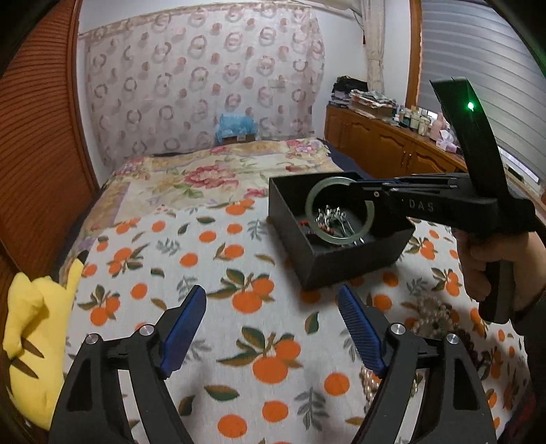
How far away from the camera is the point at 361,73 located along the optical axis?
5.476 ft

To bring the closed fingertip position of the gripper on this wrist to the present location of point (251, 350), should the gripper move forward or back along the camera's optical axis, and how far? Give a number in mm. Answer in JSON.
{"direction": "forward", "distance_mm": 22}

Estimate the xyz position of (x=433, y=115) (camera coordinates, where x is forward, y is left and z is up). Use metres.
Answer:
(1.221, -1.415, 1.031)

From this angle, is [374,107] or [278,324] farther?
[374,107]

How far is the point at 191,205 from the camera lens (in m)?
0.784

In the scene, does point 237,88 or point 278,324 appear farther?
point 237,88

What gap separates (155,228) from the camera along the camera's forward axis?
253 millimetres

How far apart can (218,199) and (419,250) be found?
73.6cm

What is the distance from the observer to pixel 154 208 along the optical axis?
0.762 meters

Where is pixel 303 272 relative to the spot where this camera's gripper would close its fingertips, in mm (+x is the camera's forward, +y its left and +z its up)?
(57, -27, -1)

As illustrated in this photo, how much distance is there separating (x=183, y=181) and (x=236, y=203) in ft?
2.611

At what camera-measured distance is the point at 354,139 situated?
171.6 centimetres

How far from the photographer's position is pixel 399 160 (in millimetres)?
1282

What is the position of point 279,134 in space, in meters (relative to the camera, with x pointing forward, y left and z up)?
(1.955, -0.066, 0.990)

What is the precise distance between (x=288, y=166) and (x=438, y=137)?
1.177 m

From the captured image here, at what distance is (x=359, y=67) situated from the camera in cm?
162.9

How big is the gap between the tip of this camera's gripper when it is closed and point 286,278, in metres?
0.079

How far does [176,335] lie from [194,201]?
0.803 meters

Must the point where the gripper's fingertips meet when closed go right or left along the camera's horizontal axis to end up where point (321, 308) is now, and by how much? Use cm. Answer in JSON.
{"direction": "right", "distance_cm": 4.5}

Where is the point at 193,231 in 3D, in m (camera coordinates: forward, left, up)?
(0.254, 0.101, 0.002)

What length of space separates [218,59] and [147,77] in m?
0.646

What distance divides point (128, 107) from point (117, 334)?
203.5 centimetres

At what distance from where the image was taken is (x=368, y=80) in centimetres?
155.9

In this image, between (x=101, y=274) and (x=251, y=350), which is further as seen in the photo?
(x=101, y=274)

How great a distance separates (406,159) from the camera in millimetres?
1224

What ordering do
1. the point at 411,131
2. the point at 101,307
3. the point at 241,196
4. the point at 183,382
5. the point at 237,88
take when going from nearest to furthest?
1. the point at 183,382
2. the point at 101,307
3. the point at 241,196
4. the point at 411,131
5. the point at 237,88

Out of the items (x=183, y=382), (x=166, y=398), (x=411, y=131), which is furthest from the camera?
(x=411, y=131)
